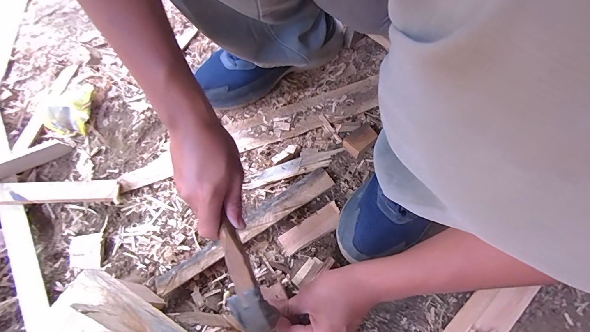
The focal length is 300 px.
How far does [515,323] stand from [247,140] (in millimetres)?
461

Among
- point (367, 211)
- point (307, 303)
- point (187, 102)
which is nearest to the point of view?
point (187, 102)

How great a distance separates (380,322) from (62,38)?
29.38 inches

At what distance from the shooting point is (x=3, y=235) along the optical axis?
0.420 meters

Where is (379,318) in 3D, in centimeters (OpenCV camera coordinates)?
(11.3, 20.6, 40.0)

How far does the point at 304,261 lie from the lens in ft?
1.404

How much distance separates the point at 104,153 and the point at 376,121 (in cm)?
45.6

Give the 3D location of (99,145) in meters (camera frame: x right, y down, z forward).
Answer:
(-0.322, -0.033, 0.488)

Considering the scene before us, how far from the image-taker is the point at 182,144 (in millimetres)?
320

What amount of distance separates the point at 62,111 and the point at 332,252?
0.495m

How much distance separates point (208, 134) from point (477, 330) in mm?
415

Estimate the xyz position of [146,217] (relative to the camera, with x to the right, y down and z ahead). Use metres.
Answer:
(-0.223, 0.077, 0.448)

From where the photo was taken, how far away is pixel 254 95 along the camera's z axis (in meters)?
0.515

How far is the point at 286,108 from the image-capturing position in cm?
52.0

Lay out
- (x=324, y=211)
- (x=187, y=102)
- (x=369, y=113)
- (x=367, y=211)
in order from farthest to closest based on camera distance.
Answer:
(x=369, y=113) > (x=324, y=211) > (x=367, y=211) > (x=187, y=102)

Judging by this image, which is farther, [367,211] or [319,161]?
[319,161]

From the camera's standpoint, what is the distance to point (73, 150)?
0.488 m

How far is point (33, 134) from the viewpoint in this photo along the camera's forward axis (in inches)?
19.14

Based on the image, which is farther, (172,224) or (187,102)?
(172,224)

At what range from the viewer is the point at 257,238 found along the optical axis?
436 millimetres

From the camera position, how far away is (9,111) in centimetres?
49.9

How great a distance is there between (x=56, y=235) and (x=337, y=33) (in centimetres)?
55.6

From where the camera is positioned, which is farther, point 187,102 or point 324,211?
point 324,211
